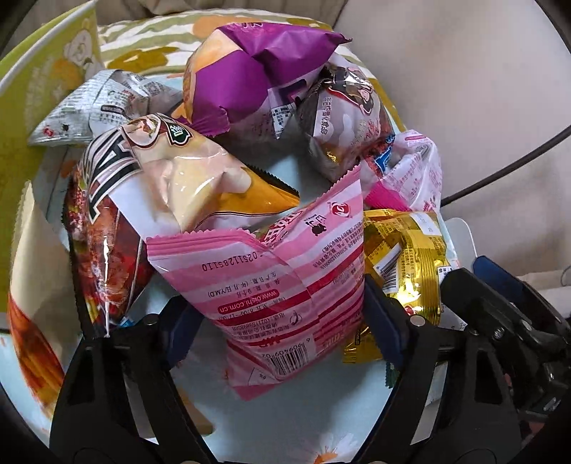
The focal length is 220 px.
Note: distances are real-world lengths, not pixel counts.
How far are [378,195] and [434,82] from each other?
28.50 inches

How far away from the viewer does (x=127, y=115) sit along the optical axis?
0.348 feet

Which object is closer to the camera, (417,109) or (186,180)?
(186,180)

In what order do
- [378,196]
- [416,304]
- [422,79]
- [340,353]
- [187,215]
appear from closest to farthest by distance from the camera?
[187,215] → [416,304] → [340,353] → [378,196] → [422,79]

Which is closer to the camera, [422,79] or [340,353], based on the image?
[340,353]

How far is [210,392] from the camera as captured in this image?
0.114 meters

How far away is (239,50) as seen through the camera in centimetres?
9.1

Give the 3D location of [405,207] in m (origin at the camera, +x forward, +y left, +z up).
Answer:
(0.186, -0.113, 0.011)

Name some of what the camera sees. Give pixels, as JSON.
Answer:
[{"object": "pink striped foil packet", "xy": [285, 271]}, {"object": "green cardboard box", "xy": [43, 93]}]

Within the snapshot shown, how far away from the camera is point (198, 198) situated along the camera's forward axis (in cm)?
9.1

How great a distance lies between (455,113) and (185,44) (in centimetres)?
91.9

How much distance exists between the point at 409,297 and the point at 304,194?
12.2cm

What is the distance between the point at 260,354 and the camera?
0.084 m

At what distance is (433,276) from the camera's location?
4.75 inches

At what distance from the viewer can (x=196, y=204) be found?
0.296ft

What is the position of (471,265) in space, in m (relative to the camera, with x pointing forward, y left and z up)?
(0.177, -0.211, -0.052)

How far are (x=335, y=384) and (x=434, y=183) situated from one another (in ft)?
0.695

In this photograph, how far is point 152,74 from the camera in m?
0.408
